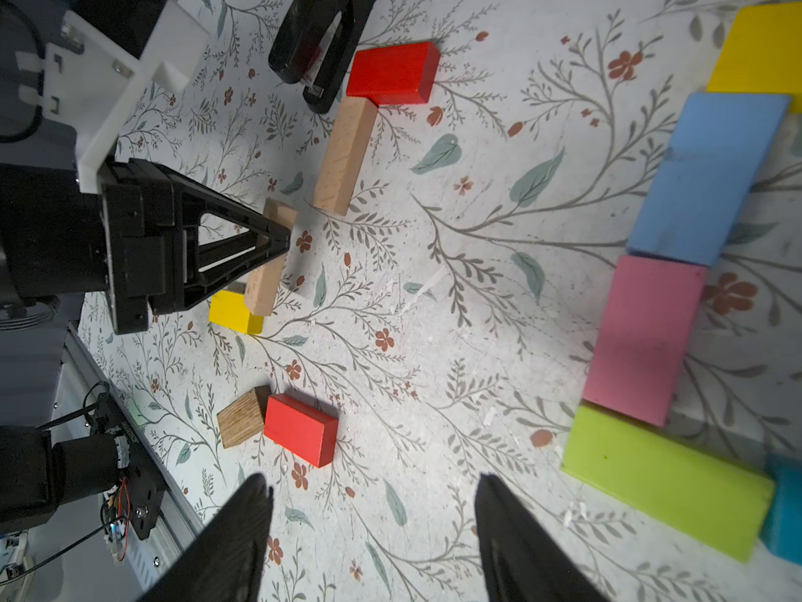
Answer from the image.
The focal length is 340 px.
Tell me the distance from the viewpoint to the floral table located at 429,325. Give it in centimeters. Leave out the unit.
20.9

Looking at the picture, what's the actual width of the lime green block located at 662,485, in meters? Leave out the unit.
0.030

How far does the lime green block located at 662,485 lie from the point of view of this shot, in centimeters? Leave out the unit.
13.3

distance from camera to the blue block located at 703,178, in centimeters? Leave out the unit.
13.2

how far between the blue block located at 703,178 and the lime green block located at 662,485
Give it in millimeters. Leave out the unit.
112

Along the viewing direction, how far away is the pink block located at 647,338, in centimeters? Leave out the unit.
13.8

